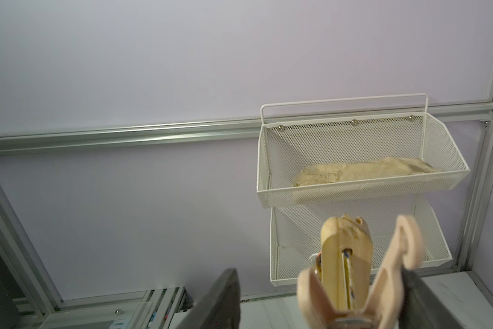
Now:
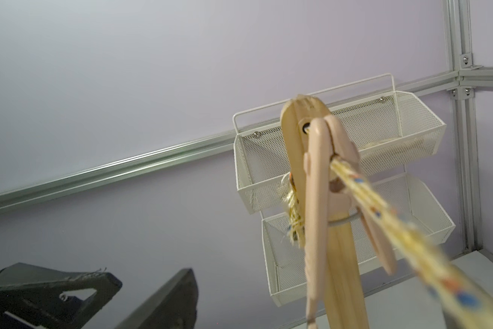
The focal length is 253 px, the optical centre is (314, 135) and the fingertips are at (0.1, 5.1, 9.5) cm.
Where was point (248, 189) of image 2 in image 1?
[267, 192]
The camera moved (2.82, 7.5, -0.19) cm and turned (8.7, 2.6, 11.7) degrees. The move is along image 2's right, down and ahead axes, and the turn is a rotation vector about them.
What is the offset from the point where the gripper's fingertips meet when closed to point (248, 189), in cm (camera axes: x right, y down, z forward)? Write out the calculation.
Same point in image 1: (267, 192)
Lens distortion: small
Without the rotation = (267, 192) rotated by (-8.7, -2.6, -11.7) degrees = (270, 245)
Disparity in y = 245 − 189 = 56 px
Pixels from centre = 245 − 135 = 110 px
Depth = (focal length × move down − pixels from centre × move ahead) ÷ disparity = (253 × 7.5 − 110 × (-0.19)) ÷ 56 = (1897.5 − (-20.9)) ÷ 56 = 1918.4 ÷ 56 = 34.3 cm
Right of the camera ≈ -8.9 cm
Down from the camera ≈ 6.8 cm
From the fingertips = (right, down, depth) − fingertips = (-8.9, 6.8, 34.3) − (0.1, 5.1, 9.5) = (-9.0, 1.7, 24.8) cm
Between the fingers? no
